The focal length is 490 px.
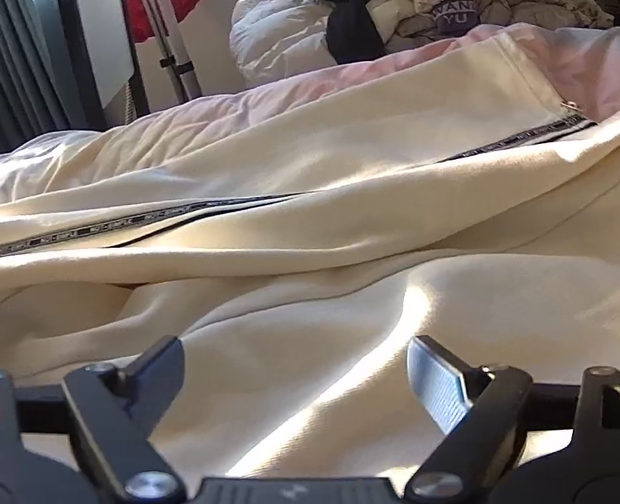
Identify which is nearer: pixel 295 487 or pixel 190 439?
pixel 295 487

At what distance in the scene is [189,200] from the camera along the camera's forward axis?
43.5cm

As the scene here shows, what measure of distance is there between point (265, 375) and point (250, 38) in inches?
39.95

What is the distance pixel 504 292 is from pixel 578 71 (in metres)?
0.344

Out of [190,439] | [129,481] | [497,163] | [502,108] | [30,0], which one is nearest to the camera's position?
[129,481]

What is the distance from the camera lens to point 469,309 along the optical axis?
0.262 metres

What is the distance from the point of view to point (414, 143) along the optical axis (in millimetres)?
437

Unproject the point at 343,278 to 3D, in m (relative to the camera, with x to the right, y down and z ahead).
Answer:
(0.022, 0.017, 0.318)

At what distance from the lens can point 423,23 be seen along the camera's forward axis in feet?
3.235

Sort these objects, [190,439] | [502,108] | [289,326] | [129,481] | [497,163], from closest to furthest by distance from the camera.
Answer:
[129,481], [190,439], [289,326], [497,163], [502,108]

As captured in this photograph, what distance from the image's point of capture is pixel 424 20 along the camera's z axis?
983 millimetres

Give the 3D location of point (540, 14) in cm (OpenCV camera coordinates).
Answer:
(53.6, -53.9, 93.8)

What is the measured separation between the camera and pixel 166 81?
1427 millimetres

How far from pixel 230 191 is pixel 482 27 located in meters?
0.369

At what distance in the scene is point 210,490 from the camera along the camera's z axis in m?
0.058

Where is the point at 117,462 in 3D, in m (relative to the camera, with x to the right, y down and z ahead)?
(-0.027, 0.030, 0.061)

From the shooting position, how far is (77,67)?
0.879 meters

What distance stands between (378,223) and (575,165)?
152 mm

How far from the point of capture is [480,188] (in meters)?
0.321

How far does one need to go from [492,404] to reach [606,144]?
313 mm

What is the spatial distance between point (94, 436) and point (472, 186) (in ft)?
0.989

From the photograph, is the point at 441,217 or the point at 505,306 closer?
the point at 505,306

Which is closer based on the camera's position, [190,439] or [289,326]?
[190,439]
